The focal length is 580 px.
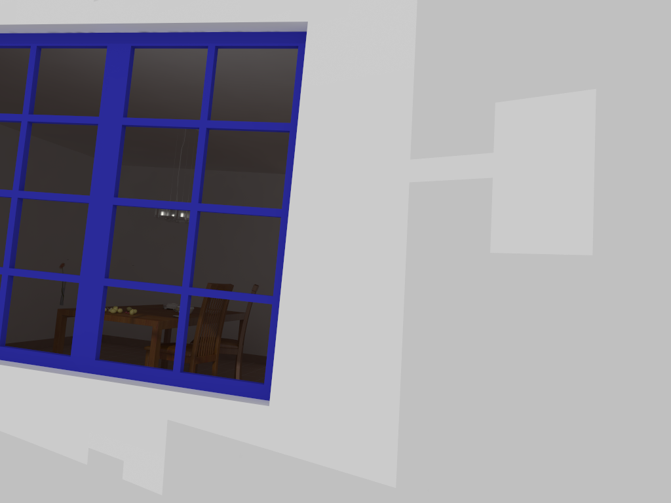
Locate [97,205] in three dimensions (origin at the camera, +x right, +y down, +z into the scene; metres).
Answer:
(-0.99, -0.19, 2.42)

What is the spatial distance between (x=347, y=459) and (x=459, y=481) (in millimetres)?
383

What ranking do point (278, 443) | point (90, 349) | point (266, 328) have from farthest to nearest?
point (266, 328) → point (90, 349) → point (278, 443)

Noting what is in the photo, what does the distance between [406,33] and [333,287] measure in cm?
95

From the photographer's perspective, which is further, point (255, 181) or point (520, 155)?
point (255, 181)

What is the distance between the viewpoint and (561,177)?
1.93 m

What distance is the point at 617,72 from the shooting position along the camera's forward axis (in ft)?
6.28

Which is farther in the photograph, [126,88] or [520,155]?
[126,88]

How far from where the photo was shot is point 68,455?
2283 millimetres

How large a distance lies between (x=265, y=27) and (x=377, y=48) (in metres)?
0.47

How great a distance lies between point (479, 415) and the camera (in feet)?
6.36

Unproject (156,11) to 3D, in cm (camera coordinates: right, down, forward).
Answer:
(-71, -96, 232)

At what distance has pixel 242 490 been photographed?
211cm

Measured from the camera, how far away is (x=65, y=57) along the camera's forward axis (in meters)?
3.90

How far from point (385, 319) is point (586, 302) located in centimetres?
66

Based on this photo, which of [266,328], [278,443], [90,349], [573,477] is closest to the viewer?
[573,477]

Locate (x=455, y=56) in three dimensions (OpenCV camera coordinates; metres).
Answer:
(0.42, -0.68, 2.04)

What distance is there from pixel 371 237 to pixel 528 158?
1.95 feet

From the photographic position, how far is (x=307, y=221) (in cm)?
212

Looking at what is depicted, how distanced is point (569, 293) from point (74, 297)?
23.5 feet

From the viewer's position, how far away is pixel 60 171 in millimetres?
7219

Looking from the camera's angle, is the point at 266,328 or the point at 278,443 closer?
the point at 278,443

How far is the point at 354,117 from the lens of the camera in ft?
6.91
